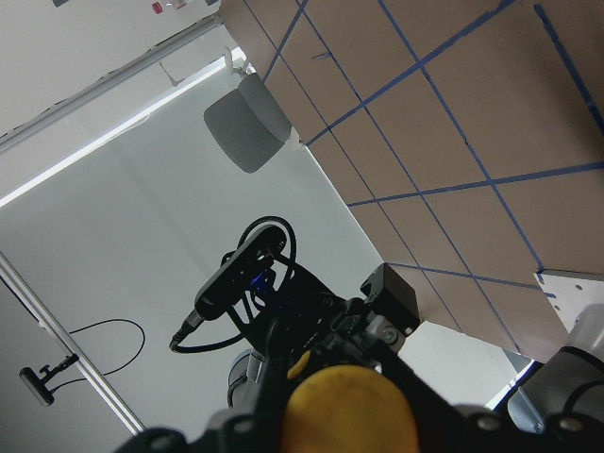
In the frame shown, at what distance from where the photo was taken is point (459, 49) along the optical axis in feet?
2.112

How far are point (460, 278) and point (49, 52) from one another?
2.231 metres

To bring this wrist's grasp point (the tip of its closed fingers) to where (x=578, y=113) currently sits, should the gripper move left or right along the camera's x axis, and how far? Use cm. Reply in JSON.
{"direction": "right", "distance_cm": 33.1}

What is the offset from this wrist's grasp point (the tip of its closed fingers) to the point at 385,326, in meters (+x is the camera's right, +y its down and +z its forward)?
(0.030, -0.006, 0.068)

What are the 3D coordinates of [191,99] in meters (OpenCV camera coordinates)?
(-0.649, -0.730, 2.524)

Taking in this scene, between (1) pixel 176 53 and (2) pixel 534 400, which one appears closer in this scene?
(2) pixel 534 400

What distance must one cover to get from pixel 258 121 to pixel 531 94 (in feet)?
6.438

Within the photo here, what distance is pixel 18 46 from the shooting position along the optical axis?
2.068 meters

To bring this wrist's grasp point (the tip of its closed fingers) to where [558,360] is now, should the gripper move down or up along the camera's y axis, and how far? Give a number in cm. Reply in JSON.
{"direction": "down", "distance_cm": 15.0}

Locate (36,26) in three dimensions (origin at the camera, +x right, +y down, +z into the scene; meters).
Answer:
(-1.262, -0.942, 2.055)

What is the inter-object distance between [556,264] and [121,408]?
1215 millimetres

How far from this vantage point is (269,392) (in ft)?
0.432

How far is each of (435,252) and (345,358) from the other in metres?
0.995

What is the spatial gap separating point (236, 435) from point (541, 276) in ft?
2.742

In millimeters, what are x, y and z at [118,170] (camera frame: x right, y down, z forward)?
(-1041, -316, 2464)

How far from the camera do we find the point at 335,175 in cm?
137.8

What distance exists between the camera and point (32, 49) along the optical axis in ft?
6.972

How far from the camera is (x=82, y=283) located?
2456mm

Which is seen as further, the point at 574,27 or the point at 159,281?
the point at 159,281

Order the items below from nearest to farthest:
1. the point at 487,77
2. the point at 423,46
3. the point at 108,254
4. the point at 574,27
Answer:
the point at 574,27
the point at 487,77
the point at 423,46
the point at 108,254

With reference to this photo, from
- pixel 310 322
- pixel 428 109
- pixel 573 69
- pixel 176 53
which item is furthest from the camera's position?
pixel 176 53

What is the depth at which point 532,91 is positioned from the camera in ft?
1.911

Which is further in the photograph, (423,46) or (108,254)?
(108,254)

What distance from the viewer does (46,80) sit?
2291 mm

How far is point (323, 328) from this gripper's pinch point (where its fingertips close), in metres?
0.143

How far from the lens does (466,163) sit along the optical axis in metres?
0.796

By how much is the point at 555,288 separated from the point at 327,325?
66.1 centimetres
